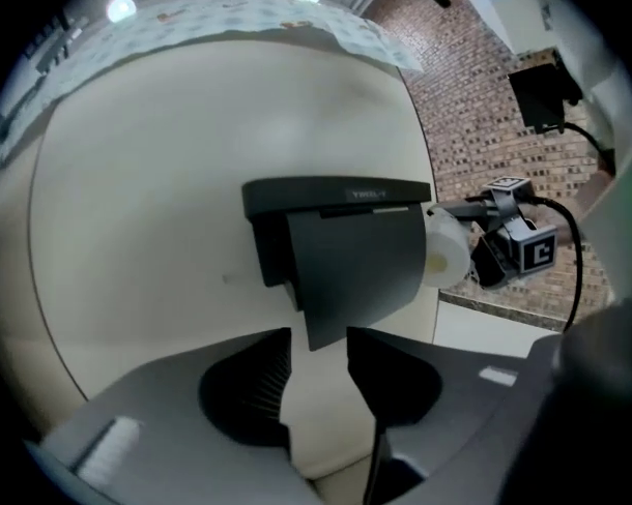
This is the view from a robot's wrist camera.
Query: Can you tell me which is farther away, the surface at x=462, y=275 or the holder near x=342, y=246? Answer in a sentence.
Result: The surface at x=462, y=275 is further.
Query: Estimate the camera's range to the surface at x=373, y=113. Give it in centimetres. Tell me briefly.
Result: 22.4 cm from the camera.
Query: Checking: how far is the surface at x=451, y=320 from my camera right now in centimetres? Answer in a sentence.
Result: Its depth is about 102.5 cm.
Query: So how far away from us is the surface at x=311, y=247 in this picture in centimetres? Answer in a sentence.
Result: The camera is 9.1 cm from the surface at x=311, y=247.
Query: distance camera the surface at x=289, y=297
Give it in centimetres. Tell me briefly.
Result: Depth: 18.3 cm.
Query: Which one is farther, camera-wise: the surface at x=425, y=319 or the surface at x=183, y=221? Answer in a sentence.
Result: The surface at x=425, y=319 sits farther back.
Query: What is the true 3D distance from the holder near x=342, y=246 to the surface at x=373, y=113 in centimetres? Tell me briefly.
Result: Roughly 30.2 cm in a straight line.
